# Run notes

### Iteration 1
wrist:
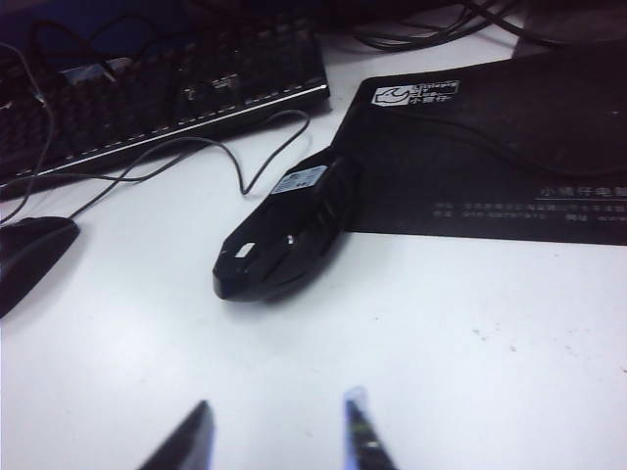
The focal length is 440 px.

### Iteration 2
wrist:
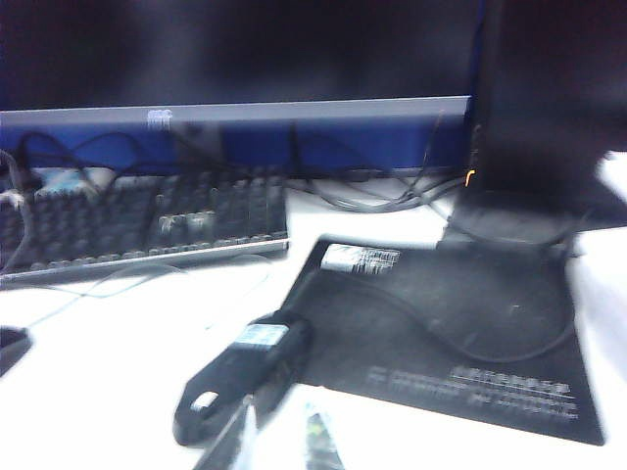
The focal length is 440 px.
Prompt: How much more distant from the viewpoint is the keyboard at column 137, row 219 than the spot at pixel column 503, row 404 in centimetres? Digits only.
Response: 17.5

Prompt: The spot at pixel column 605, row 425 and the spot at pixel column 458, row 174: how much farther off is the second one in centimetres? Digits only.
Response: 33.0

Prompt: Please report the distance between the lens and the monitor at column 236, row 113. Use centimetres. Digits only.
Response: 46.9

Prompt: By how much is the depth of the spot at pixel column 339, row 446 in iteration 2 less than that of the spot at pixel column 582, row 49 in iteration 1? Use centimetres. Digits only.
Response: 8.6

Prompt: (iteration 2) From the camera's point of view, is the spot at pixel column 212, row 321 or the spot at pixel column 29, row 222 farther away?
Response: spot at pixel column 29, row 222

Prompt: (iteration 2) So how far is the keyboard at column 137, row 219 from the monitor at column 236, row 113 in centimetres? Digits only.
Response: 15.7

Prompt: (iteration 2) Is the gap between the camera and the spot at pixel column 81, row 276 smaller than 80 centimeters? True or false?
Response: true

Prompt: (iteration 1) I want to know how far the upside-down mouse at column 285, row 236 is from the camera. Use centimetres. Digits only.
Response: 23.1

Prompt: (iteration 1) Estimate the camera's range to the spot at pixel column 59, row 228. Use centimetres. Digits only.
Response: 35.4

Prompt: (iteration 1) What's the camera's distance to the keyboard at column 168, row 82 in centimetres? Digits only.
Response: 44.6

